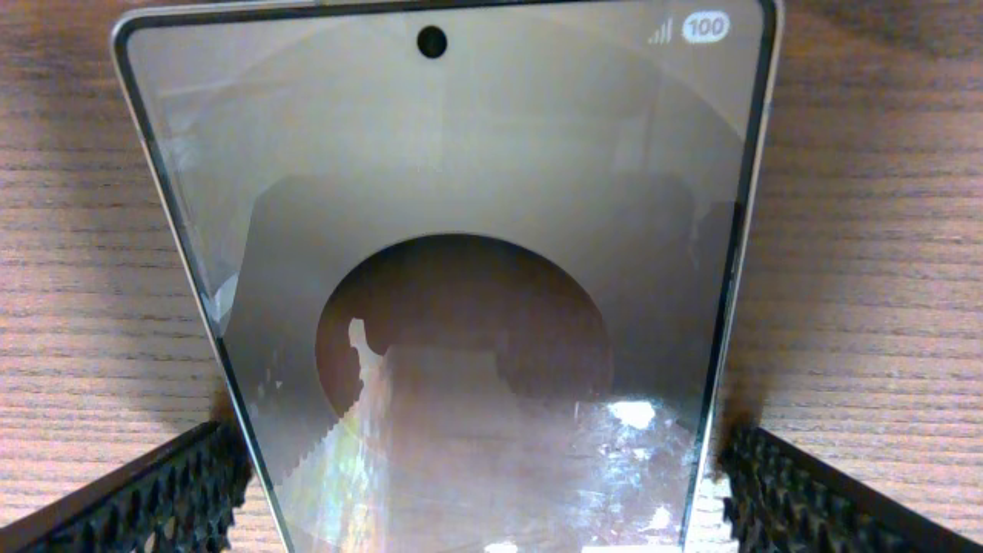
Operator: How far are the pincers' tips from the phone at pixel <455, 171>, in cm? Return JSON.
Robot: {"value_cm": 5.5}
